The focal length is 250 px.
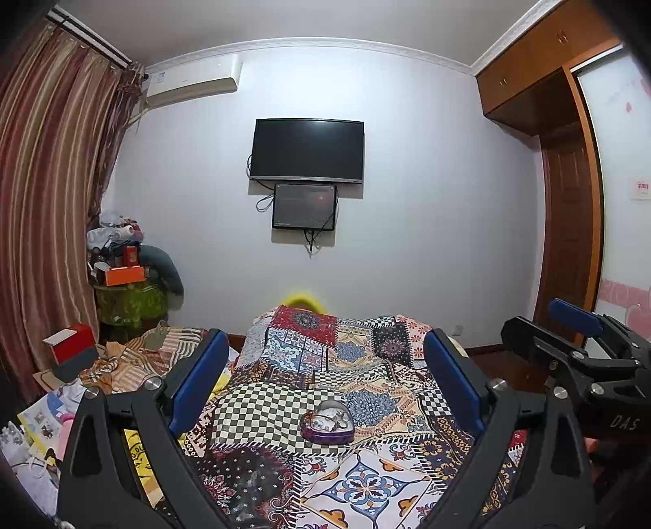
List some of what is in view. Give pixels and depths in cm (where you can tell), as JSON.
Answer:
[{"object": "striped curtain", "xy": [53, 195]}, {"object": "purple heart-shaped tin", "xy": [327, 425], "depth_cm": 38.9}, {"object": "television", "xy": [307, 148], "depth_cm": 148.8}, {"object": "red box", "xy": [70, 342]}, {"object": "piled-up stand", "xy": [132, 304], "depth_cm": 118.9}, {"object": "wooden wardrobe", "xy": [570, 227]}]

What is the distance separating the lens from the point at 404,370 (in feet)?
2.199

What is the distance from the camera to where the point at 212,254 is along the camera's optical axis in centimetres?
162.8

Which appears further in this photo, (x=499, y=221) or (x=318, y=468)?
(x=499, y=221)

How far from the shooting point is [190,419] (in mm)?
71

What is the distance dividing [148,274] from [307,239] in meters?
1.110

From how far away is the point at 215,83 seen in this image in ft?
4.509

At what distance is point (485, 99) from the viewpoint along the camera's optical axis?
56.69 inches

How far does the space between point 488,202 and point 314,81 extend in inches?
63.29

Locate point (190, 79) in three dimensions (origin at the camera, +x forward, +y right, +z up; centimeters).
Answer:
(132.0, -104.1, 140.7)

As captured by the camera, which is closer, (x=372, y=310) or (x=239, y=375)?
(x=239, y=375)

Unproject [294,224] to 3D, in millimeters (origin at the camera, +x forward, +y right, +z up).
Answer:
(1545, -196, 237)

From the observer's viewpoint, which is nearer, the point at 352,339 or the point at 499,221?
the point at 352,339

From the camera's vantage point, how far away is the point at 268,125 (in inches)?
57.49

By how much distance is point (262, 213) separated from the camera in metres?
1.606

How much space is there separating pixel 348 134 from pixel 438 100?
849 mm

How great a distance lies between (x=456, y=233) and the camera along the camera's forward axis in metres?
1.650

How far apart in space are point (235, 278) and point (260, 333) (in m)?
0.954
